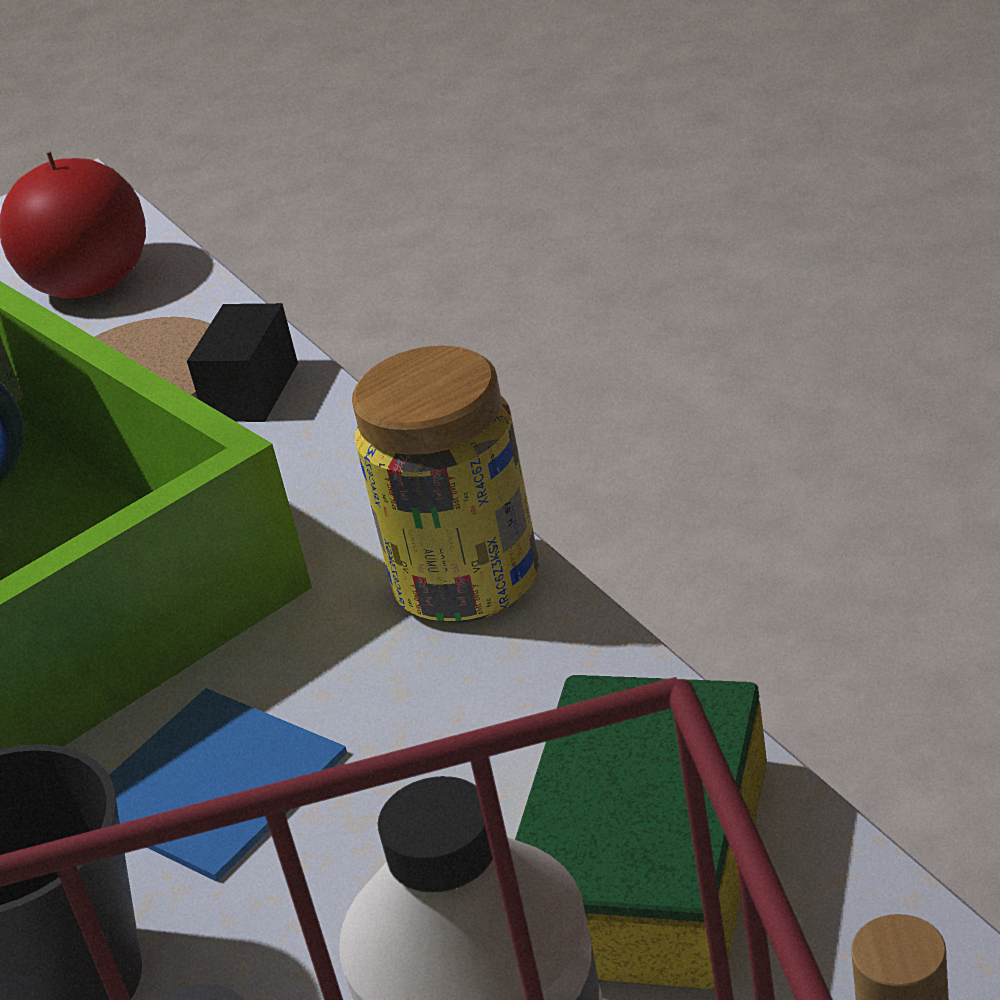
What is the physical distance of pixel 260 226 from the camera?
108.39 inches

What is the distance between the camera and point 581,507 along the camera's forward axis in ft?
6.983

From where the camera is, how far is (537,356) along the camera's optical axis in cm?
237.8

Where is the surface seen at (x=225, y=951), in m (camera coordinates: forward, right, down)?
(0.712, -0.095, 0.156)

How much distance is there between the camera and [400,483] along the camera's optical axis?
79.2cm

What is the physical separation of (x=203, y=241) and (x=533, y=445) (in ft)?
2.387

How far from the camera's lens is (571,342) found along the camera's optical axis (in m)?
2.391

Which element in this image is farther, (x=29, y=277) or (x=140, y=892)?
(x=29, y=277)

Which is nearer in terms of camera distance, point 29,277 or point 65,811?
point 65,811

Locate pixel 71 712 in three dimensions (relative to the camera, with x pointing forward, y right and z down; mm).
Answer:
(811, -169, 84)

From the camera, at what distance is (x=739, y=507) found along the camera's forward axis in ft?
6.841

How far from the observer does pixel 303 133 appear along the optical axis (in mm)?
2966

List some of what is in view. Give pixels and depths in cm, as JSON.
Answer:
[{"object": "tile", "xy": [212, 767], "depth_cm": 78.5}, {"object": "jar", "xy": [445, 483], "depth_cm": 78.9}]

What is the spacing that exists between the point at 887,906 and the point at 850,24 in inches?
96.60

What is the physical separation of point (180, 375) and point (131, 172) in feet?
6.589

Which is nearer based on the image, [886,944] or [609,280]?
[886,944]

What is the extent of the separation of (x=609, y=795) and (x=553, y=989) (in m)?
0.143

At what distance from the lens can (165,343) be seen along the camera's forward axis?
1.051 metres
